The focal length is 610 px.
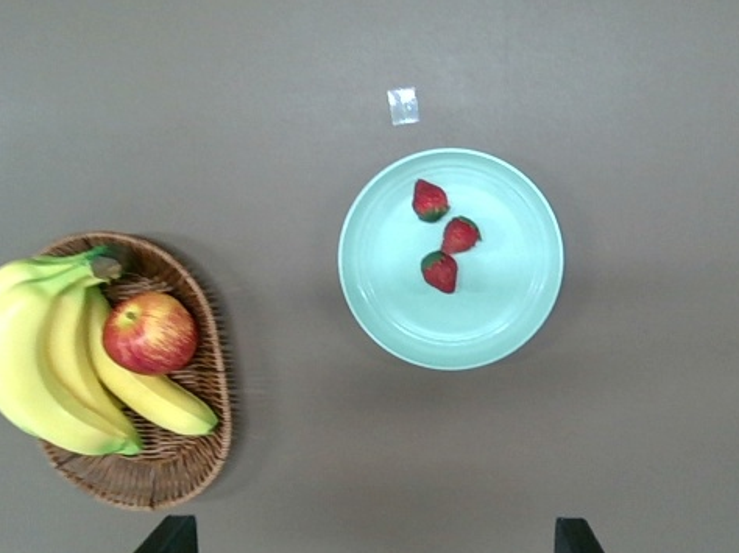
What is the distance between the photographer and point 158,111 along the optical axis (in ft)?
1.865

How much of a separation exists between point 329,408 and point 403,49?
0.340 m

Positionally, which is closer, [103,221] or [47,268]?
[47,268]

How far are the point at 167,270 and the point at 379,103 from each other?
0.803 feet

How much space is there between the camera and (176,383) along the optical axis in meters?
0.600

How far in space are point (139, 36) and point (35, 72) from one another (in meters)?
0.106

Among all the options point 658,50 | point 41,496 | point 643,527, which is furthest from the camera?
point 41,496

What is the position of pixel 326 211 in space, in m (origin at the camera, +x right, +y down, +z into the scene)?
(-0.038, -0.059, 0.562)

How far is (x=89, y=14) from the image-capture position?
56.3 centimetres

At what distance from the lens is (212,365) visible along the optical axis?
0.588 metres

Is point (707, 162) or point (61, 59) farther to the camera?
point (61, 59)

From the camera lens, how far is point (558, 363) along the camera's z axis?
553mm

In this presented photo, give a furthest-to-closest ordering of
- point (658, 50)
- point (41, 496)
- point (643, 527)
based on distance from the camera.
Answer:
point (41, 496), point (643, 527), point (658, 50)

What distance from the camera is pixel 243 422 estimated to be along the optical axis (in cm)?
61.1

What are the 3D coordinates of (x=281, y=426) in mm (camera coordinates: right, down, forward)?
(-87, 150, 606)

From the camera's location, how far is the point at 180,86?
56.2cm

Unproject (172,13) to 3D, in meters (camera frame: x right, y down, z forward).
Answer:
(-0.172, -0.230, 0.551)

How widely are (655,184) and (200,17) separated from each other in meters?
0.424

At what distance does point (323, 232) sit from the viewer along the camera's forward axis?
56.6 centimetres

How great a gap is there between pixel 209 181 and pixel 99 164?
107 millimetres

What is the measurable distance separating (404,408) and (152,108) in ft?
1.194

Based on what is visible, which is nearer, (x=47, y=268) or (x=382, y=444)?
(x=47, y=268)

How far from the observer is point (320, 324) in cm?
58.2
